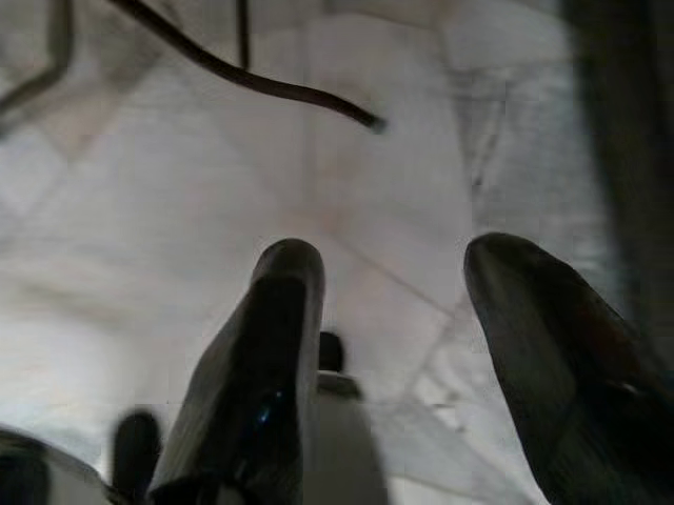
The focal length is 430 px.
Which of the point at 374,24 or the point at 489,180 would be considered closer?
the point at 489,180

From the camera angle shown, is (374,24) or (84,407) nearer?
(84,407)

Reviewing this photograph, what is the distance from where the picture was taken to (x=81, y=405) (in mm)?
607

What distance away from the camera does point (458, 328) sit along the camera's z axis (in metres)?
0.643

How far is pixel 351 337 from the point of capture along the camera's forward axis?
0.636m

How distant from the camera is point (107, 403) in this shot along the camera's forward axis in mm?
608

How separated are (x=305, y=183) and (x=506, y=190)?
1.062 ft

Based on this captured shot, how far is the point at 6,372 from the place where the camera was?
0.614 meters

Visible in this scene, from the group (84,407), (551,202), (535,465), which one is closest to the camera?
(535,465)

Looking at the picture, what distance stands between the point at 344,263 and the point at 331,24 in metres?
0.466

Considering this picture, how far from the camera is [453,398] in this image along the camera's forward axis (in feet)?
2.058

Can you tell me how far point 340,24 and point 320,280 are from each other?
32.21 inches

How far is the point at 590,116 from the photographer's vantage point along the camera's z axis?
77.1cm

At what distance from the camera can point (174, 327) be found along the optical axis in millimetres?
627

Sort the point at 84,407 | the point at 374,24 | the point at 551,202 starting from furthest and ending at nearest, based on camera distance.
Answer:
the point at 374,24
the point at 551,202
the point at 84,407

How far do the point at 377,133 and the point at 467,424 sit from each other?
1.558ft

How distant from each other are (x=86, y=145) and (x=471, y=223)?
0.630 meters

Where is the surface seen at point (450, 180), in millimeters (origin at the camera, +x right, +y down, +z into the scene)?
(179, -110, 685)

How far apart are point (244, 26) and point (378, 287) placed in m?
0.420

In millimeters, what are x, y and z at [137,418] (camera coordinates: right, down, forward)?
(-287, 242, 605)

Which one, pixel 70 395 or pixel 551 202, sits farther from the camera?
pixel 551 202

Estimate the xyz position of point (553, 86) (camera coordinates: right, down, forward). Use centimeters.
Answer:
(39.3, -29.8, 77.9)

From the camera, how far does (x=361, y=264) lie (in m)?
0.651
